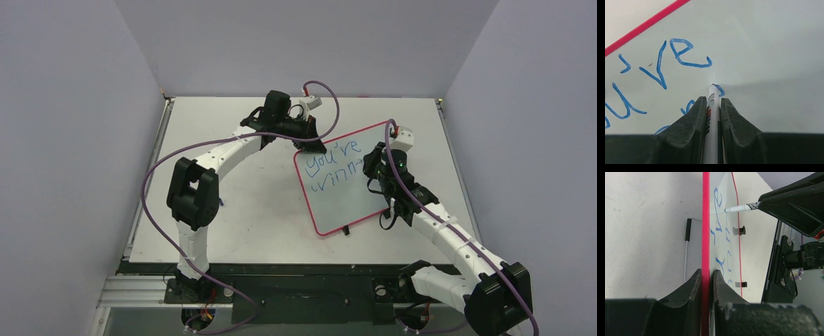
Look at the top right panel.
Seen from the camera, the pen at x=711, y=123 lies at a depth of 4 inches.
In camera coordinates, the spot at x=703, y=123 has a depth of 4 inches.
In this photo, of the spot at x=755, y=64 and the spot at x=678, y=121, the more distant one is the spot at x=755, y=64.
